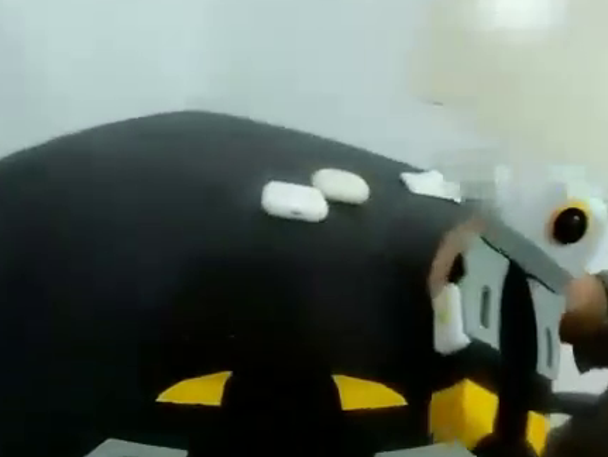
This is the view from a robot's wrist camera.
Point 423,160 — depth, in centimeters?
Approx. 59.8 centimetres
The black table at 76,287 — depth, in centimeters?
Approx. 13.8 centimetres
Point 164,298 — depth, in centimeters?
Approx. 15.3 centimetres
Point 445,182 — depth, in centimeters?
Approx. 47.6 centimetres
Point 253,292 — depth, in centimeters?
Approx. 17.4 centimetres
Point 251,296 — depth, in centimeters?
Approx. 17.1 centimetres
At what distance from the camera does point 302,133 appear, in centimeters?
Approx. 64.0 centimetres
